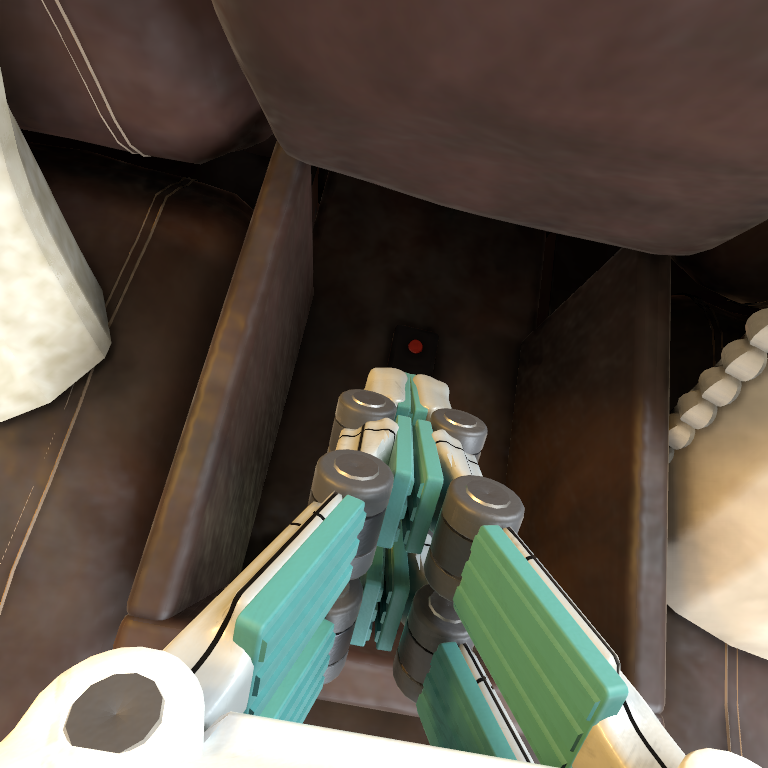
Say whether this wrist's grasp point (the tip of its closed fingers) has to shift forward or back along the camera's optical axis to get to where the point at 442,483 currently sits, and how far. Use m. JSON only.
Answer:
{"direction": "back", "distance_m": 0.049}

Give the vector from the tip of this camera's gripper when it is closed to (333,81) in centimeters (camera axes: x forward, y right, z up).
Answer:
(4.6, -2.2, 14.2)

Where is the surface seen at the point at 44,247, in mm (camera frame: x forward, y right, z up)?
(283, -194, 78)

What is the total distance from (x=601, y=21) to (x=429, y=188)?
0.161m

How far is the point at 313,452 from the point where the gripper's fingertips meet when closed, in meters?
0.369

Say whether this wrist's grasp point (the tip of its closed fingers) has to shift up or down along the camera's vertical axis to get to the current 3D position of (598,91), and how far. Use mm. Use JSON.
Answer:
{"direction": "up", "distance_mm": 117}

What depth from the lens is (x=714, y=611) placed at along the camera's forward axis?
0.329m

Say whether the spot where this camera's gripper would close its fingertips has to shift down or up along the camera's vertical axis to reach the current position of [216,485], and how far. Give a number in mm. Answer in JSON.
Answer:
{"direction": "down", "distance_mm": 33}

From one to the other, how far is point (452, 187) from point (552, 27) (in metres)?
0.141

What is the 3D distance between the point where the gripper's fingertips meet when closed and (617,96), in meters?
0.137

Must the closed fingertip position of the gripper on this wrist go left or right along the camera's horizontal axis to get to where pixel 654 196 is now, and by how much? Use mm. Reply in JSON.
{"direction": "right", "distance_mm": 125}

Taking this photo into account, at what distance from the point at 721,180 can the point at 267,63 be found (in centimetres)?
19.1

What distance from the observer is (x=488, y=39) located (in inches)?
5.88

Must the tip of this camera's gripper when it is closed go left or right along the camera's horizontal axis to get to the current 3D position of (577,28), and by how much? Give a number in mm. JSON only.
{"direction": "right", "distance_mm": 51}

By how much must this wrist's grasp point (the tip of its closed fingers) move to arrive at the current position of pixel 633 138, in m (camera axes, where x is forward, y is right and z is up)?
(0.032, 0.088, 0.113)

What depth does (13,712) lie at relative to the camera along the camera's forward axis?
0.290m

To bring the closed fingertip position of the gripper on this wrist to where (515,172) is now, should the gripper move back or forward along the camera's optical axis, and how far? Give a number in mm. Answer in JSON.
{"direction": "forward", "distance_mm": 94}

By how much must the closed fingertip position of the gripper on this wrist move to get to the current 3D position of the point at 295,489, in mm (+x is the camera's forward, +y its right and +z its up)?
(346, -91, -81)

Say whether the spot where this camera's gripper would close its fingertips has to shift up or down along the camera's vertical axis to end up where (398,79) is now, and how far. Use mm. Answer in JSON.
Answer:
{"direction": "up", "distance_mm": 135}

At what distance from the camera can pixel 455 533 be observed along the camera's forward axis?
9.1cm
